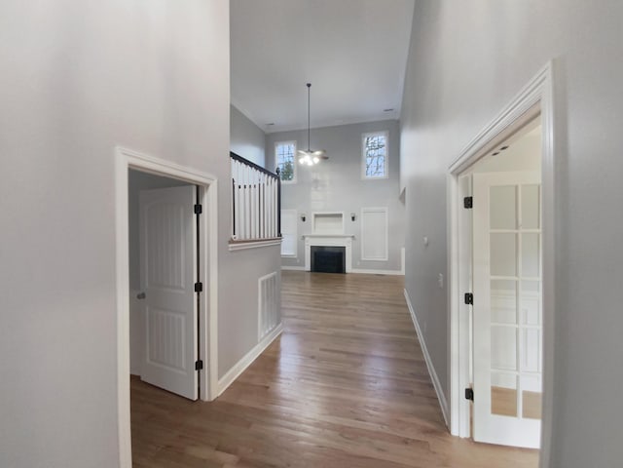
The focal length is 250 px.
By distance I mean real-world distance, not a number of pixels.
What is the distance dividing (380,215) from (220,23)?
7246 millimetres

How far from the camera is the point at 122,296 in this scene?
153cm

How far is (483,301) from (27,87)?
2.87 meters

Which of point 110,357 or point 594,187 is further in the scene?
point 110,357

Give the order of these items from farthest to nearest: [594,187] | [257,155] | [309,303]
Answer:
[257,155]
[309,303]
[594,187]

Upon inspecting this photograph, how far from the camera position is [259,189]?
3.48 m

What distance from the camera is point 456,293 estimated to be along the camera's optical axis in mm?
1952

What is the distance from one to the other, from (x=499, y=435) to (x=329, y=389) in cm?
139

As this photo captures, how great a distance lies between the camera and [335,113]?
332 inches

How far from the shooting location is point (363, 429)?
80.0 inches

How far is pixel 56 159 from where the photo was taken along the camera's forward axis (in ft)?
3.98

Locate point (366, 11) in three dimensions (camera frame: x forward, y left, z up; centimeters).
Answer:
(435, -94, 380)

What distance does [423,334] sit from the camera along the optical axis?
3271 millimetres

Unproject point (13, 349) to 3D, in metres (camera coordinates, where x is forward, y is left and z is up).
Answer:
(1.08, 1.27, -0.49)

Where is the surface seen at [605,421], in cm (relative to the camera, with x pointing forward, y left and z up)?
(67, -78, -49)

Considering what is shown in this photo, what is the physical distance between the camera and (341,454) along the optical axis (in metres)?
1.81

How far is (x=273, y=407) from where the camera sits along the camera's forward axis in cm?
230

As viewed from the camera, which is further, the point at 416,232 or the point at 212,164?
the point at 416,232

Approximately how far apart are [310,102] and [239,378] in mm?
7419

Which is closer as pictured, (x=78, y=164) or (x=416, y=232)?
(x=78, y=164)

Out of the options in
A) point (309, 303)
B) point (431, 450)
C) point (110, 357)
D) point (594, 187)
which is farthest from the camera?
point (309, 303)

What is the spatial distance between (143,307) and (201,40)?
2.61 metres

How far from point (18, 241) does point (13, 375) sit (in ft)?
1.87
